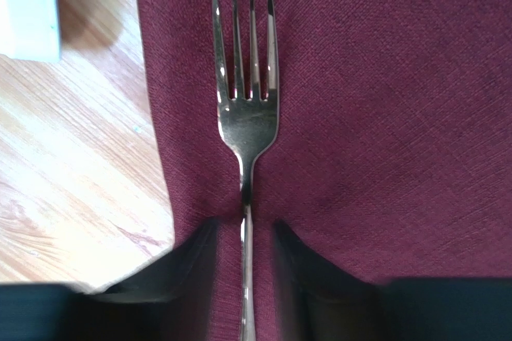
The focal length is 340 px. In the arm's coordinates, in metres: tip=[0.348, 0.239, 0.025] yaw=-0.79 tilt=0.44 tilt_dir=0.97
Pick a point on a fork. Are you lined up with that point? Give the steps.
Fork: at (247, 124)
Where the gripper would land: (245, 219)
Gap right in the picture ≈ 0.002 m
Gap up in the picture ≈ 0.045 m
Picture right, in the arm's axes = (cos(yaw), sin(yaw)) = (cos(-0.79), sin(-0.79)) = (0.704, -0.710)
Picture up, in the arm's axes = (-sin(yaw), cos(yaw)) = (0.710, 0.704)
Move = gap right * picture right + gap up * picture up = 0.002 * (0.704, -0.710) + 0.045 * (0.710, 0.704) = (0.033, 0.030) m
New position = tip + move = (0.348, 0.239) + (0.033, 0.030) = (0.381, 0.269) m
Distance to move = sqrt(0.033^2 + 0.030^2) = 0.045 m
Lined up (within 0.02 m)? 0.045 >= 0.02, so no
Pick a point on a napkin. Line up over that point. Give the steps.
Napkin: at (424, 140)
Where the gripper would land: (245, 219)
Gap right in the picture ≈ 0.071 m
Gap up in the picture ≈ 0.039 m
Picture right, in the arm's axes = (cos(yaw), sin(yaw)) = (cos(-0.79), sin(-0.79)) = (0.704, -0.710)
Picture up, in the arm's axes = (-sin(yaw), cos(yaw)) = (0.710, 0.704)
Move = gap right * picture right + gap up * picture up = 0.071 * (0.704, -0.710) + 0.039 * (0.710, 0.704) = (0.078, -0.023) m
New position = tip + move = (0.348, 0.239) + (0.078, -0.023) = (0.426, 0.216) m
Distance to move = sqrt(0.078^2 + (-0.023)^2) = 0.081 m
Lined up before moving (within 0.02 m)? 0.081 >= 0.02, so no
